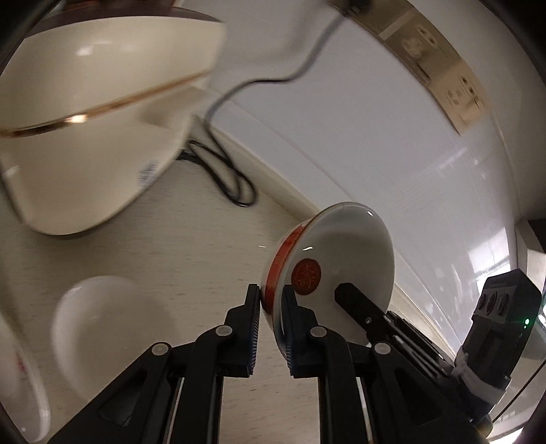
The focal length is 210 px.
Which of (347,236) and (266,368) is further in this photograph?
(266,368)

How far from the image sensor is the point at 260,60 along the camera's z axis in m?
0.22

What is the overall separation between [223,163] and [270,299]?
0.28 meters

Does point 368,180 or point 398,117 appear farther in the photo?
point 368,180

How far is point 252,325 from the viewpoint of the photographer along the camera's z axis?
82mm

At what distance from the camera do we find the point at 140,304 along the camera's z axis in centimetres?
18.3

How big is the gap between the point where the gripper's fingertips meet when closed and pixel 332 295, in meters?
0.08

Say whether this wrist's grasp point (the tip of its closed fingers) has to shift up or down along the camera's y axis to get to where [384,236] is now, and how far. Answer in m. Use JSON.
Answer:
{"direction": "up", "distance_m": 0.033}

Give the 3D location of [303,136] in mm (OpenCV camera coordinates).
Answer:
(49, -145, 284)

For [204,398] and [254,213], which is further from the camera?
[254,213]

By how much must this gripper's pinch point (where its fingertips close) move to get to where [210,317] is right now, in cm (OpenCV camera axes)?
(-6.9, 6.0, 9.1)

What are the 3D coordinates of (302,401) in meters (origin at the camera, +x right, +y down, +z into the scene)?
(0.045, 0.235, 0.223)

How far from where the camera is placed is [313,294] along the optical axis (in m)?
0.18

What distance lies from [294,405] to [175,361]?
251 millimetres

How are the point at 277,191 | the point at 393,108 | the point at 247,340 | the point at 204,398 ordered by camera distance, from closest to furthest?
the point at 204,398 < the point at 247,340 < the point at 393,108 < the point at 277,191

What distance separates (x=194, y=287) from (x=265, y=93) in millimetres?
275

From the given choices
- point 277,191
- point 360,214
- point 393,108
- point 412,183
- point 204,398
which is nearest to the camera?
point 204,398

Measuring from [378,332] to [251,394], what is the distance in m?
0.17

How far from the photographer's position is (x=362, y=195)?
316mm

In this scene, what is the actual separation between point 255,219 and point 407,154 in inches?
9.94

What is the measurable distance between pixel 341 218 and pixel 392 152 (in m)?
0.19

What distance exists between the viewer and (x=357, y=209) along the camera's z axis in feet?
0.45

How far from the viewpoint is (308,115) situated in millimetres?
258

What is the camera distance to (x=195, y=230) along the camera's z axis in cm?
25.9

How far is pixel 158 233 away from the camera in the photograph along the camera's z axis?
229mm

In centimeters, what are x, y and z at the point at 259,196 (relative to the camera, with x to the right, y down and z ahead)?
(-1.7, -6.3, 34.8)

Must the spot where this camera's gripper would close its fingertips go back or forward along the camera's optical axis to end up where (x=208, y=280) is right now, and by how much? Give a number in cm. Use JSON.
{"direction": "forward", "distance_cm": 11.0}
